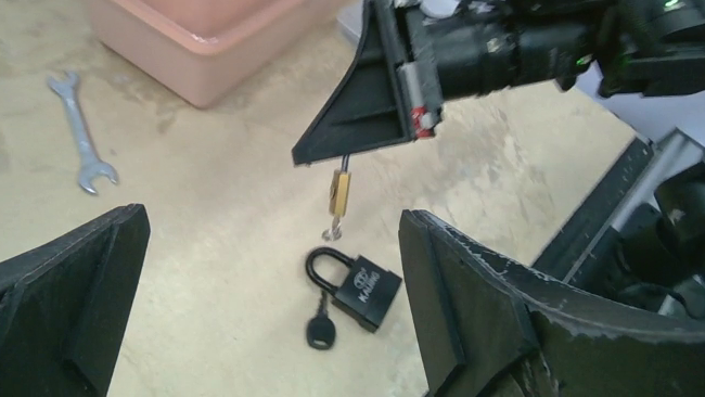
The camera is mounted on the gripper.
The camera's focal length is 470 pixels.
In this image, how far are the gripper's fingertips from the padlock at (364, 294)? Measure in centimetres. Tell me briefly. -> Something like 30.2 cm.
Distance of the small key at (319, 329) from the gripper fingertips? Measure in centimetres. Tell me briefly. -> Approximately 29.9 cm.
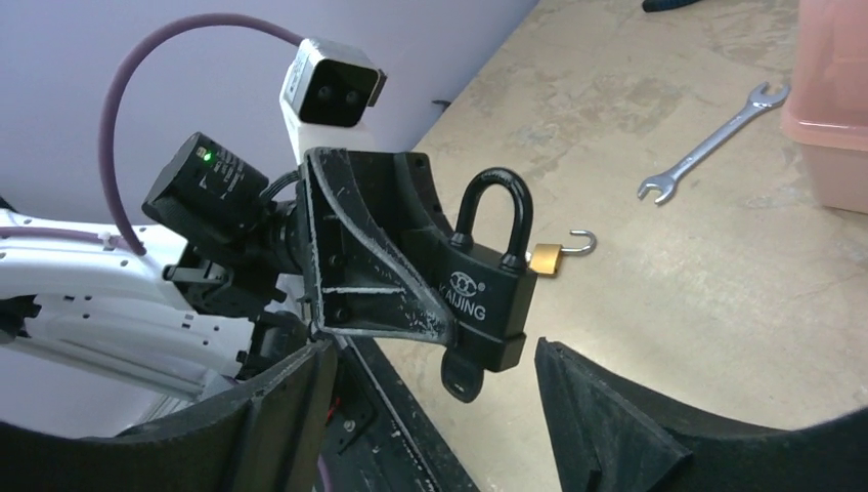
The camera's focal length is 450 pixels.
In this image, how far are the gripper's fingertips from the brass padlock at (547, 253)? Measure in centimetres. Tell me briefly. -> Something like 37.0 cm.
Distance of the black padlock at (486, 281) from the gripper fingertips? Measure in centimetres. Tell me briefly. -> Approximately 5.5 cm.
